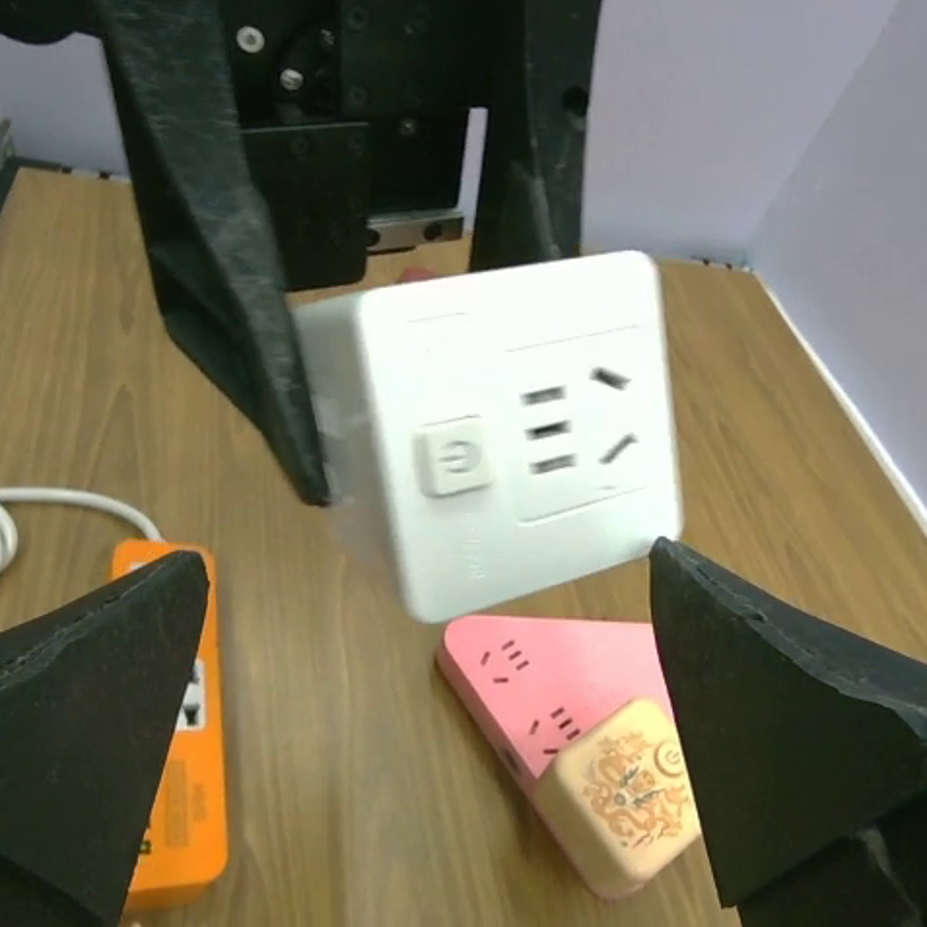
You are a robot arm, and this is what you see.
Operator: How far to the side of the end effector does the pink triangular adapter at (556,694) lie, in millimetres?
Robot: Around 57mm to the right.
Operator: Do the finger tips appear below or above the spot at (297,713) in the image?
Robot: The finger tips appear above the spot at (297,713) in the image.
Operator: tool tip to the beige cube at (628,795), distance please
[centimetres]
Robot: I'd put it at 20.3cm.
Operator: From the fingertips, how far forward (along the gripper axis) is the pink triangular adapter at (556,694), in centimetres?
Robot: Around 7.7cm forward.
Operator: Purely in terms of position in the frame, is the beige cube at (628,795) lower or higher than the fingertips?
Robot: The beige cube at (628,795) is lower in the frame.
